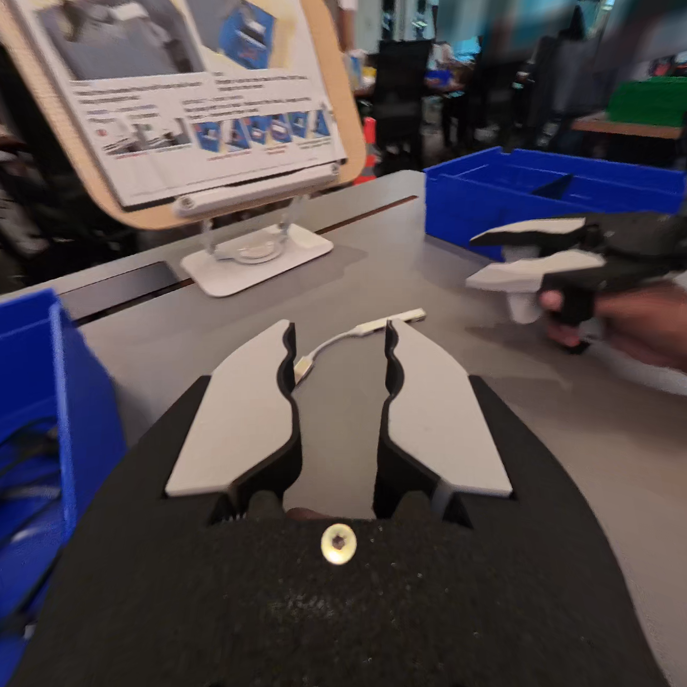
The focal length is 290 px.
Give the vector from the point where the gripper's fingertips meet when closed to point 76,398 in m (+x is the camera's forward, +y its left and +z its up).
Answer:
(0.043, 0.171, -0.045)

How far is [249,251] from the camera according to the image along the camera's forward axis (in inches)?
19.20

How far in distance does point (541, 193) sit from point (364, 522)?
554 mm

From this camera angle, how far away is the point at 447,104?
10.508 feet

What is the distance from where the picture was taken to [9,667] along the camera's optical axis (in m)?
0.16

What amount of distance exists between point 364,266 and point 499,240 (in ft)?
0.69

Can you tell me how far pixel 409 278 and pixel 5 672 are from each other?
47.3 centimetres

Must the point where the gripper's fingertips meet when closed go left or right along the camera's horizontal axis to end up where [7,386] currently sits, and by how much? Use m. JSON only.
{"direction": "left", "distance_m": 0.311}

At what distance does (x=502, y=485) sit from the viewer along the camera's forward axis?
2.44 inches

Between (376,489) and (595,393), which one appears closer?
(376,489)

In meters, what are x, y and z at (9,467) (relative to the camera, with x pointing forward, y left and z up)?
(0.220, 0.255, -0.094)

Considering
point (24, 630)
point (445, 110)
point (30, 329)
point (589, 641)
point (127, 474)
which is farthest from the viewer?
point (445, 110)

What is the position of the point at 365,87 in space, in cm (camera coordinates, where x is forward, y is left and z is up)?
(234.5, -17.6, 208.6)

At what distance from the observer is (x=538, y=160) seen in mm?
502

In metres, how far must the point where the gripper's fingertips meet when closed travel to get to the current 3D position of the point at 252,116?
0.34

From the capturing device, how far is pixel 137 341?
13.90 inches

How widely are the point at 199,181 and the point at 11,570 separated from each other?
0.36 meters

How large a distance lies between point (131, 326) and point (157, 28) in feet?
1.04

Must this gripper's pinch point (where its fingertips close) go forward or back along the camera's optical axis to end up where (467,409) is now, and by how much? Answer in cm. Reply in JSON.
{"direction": "back", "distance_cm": 6.3}

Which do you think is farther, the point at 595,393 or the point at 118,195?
the point at 118,195

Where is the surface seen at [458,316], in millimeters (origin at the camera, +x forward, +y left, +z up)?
(356, -142, 34)

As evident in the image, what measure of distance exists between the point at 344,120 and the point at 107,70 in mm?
262

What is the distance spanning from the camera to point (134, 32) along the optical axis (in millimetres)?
282

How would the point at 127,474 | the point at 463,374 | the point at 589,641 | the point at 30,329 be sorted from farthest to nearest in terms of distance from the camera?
1. the point at 30,329
2. the point at 463,374
3. the point at 127,474
4. the point at 589,641

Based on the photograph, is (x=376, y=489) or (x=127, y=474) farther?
(x=376, y=489)

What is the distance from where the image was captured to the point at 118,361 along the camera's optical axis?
329mm

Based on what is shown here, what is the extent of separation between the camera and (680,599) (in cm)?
16.5
